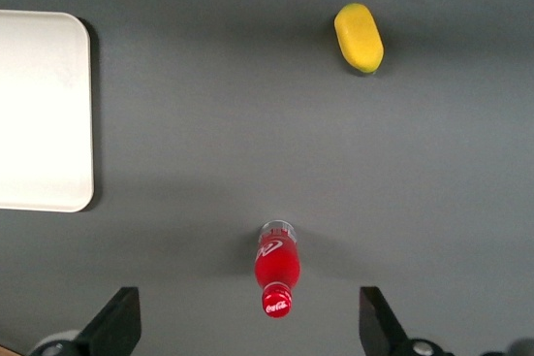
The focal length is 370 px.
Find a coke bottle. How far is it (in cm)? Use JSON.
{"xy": [276, 268], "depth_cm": 39.2}
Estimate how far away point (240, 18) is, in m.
0.49
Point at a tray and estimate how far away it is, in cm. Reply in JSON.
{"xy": [17, 107], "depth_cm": 50.7}
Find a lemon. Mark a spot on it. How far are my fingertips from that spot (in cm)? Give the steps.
Where the fingertips would meet: pixel (245, 293), depth ≈ 15.5 cm
Lemon: pixel (359, 38), depth ≈ 44.2 cm
Forward = object depth - fingertip depth = 44.2 - 15.5 = 28.7 cm
Right of the fingertips ≈ 11.6 cm
Down from the fingertips ≈ -20.4 cm
Total distance = sqrt(forward^2 + right^2 + down^2) = sqrt(28.7^2 + 11.6^2 + (-20.4)^2) = 37.1 cm
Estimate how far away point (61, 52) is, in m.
0.49
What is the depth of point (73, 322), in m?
0.56
